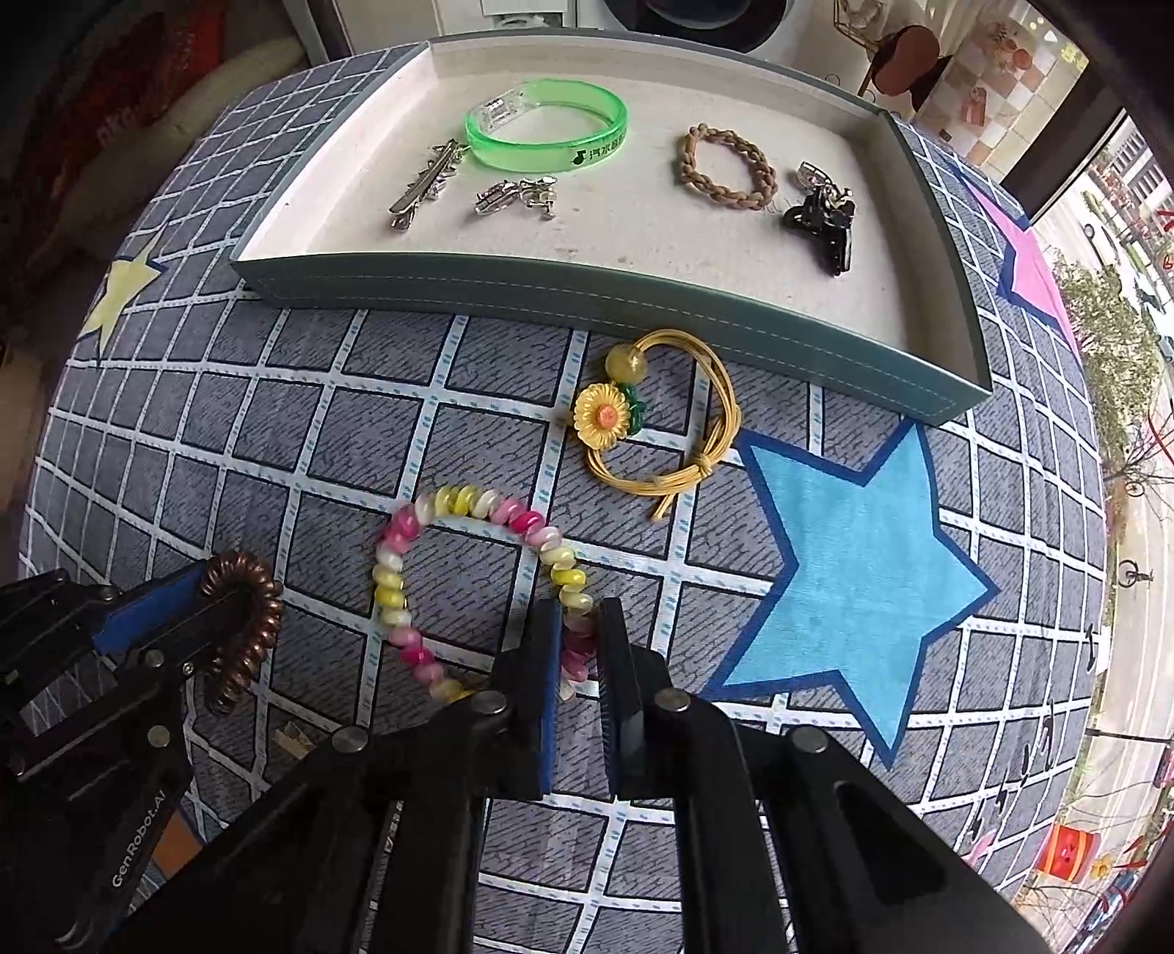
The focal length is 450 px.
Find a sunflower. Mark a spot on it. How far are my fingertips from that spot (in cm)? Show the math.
Where the fingertips would meet: pixel (578, 625), depth: about 12.9 cm
Sunflower: pixel (601, 405), depth: about 13.9 cm
Ahead = object depth - fingertip depth = 13.9 - 12.9 = 1.0 cm
Right of the fingertips: about 0.7 cm
Down from the fingertips: about -6.6 cm
Distance = sqrt(ahead^2 + right^2 + down^2) = sqrt(1.0^2 + 0.7^2 + (-6.6)^2) = 6.7 cm
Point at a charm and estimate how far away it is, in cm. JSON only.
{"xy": [430, 183], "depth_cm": 16.3}
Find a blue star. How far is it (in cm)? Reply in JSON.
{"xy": [874, 581], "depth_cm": 13.3}
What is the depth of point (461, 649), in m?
0.13
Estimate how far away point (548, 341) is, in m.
0.15
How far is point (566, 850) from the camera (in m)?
0.12
